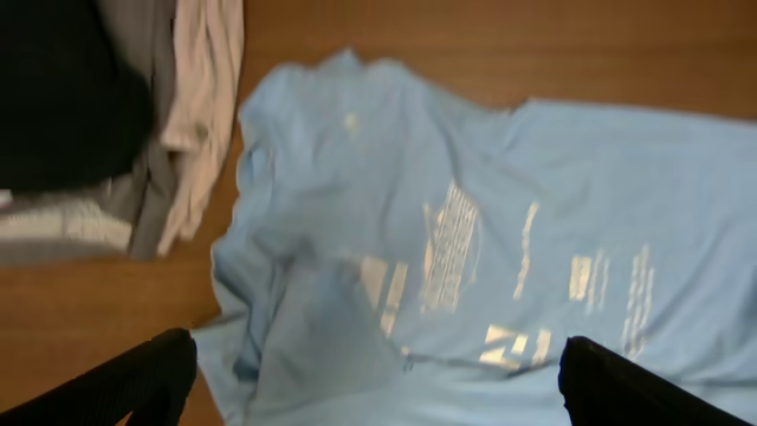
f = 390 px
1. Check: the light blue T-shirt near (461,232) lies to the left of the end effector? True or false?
False.
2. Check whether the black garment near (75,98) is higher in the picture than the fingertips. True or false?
True.
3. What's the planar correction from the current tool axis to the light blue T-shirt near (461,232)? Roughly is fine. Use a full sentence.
The in-plane displacement from the gripper axis to the light blue T-shirt near (461,232) amounts to 8 cm right and 11 cm down.
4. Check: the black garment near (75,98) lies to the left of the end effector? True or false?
True.
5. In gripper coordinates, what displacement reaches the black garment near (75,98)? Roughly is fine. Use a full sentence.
The fingertips will meet the black garment near (75,98) after a gripper-frame move of 21 cm left, 3 cm up and 19 cm forward.
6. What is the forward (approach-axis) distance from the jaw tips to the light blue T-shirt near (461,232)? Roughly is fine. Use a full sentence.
The forward offset of the light blue T-shirt near (461,232) from the gripper's fingertips along the gripper's axis is 26 cm.
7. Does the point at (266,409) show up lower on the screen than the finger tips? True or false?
True.
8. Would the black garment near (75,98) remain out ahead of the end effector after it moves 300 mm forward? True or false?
False.
